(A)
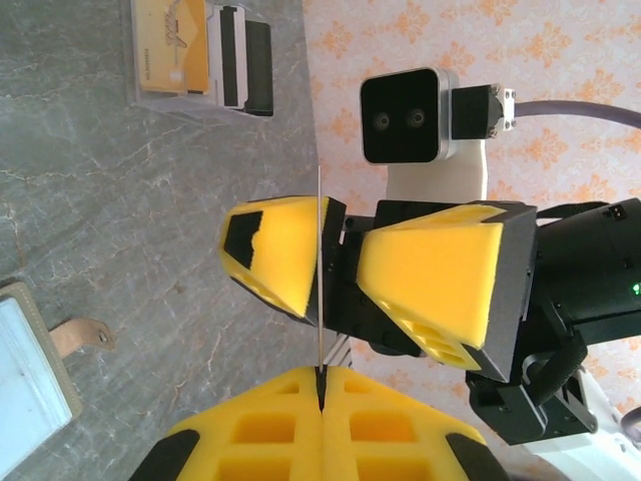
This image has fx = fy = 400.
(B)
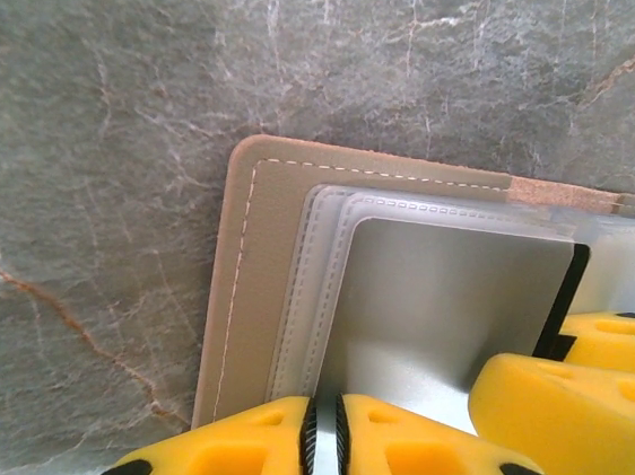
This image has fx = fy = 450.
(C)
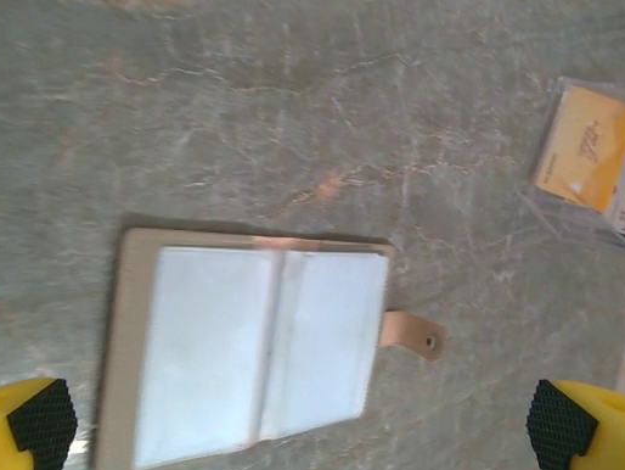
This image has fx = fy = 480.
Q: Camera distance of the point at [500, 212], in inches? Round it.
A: 14 inches.
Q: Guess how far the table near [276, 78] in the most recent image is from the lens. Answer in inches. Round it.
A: 8 inches.
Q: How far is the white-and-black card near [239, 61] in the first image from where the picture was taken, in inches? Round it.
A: 14 inches.
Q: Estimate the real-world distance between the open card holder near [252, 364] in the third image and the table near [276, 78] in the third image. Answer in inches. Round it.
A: 5 inches.
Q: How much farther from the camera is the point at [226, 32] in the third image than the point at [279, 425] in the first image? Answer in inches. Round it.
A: 5 inches.
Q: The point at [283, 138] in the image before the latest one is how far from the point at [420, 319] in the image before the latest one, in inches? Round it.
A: 2 inches.
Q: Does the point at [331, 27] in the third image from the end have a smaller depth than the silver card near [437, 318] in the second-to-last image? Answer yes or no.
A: No.
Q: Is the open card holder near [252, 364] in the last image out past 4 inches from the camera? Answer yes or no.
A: Yes.
